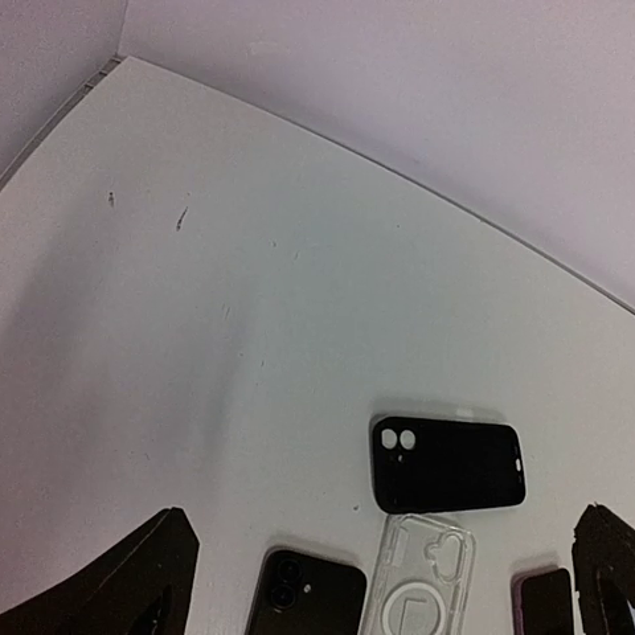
Question: To list the black phone at pixel x=303, y=598 ahead of the purple-edged phone at pixel x=547, y=603 when naming things across the image from one edge to the other, which edge, left or right, do you begin at? Answer in JSON.
Answer: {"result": "left"}

Question: Suppose the black phone at pixel x=303, y=598 is to be moved into the purple-edged phone at pixel x=547, y=603's column of the photo. Is the needed shift toward the left? Answer in JSON.
Answer: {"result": "no"}

